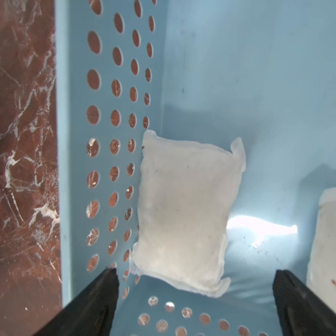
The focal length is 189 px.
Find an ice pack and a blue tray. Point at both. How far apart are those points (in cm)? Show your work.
Ice pack: pixel (185, 209), depth ≈ 13.0 cm
Blue tray: pixel (311, 72), depth ≈ 12.7 cm
Gap in the image plane ≈ 12.1 cm
Depth gap = 13.0 − 12.7 = 0.3 cm
Total distance = √(gap in the image plane² + depth gap²) = √(12.1² + 0.3²) = 12.1 cm
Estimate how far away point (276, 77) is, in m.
0.132
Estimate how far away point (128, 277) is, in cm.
14.5
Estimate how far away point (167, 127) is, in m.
0.156
